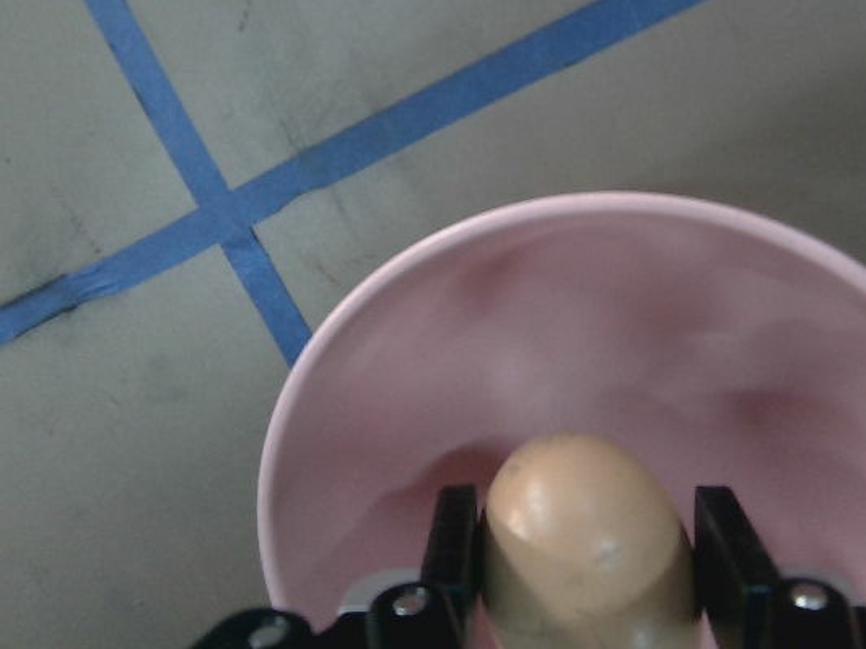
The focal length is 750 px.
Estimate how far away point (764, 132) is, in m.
0.203
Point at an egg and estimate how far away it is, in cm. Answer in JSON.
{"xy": [588, 547], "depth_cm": 13.4}
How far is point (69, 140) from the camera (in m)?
0.228
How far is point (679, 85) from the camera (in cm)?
20.3
